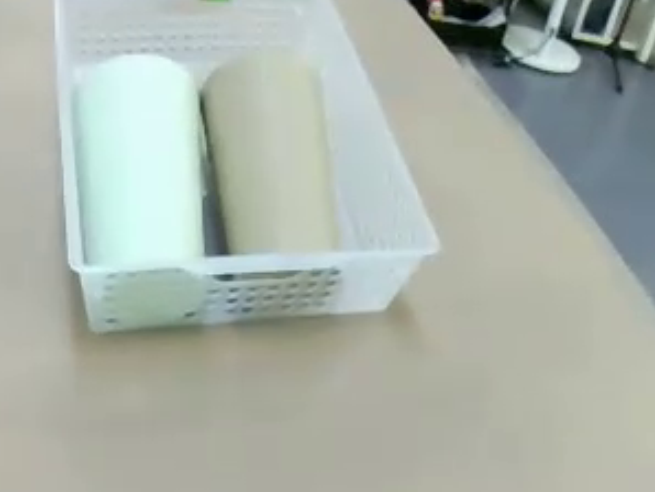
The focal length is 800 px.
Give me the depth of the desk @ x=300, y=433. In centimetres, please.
42.7 cm

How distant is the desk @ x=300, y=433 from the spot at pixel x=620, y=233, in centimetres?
206.1 cm

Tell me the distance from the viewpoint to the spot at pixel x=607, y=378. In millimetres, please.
507 mm

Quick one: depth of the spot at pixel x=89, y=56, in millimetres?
594 mm

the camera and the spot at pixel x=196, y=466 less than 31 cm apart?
no

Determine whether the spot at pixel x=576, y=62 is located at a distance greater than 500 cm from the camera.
no

